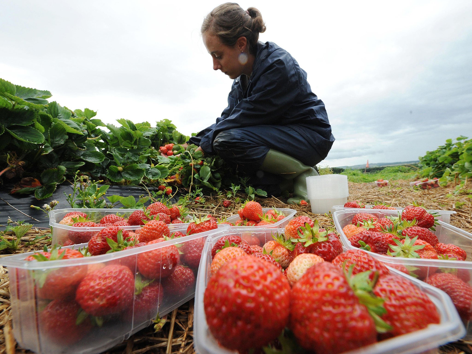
Give the depth of the punnet filled with strawberries seen at (x=104, y=218) relative to the camera.
1) 13 inches
2) 8 inches
=> 1)
Tell me the distance between the punnet filled with strawberries seen at (x=104, y=218) and the strawberry seen at (x=404, y=305).
1) 8 inches
2) 12 inches
=> 2)
Quick one: is the strawberry seen at (x=404, y=305) under 3 inches wide?
1) Yes
2) No
=> 1)
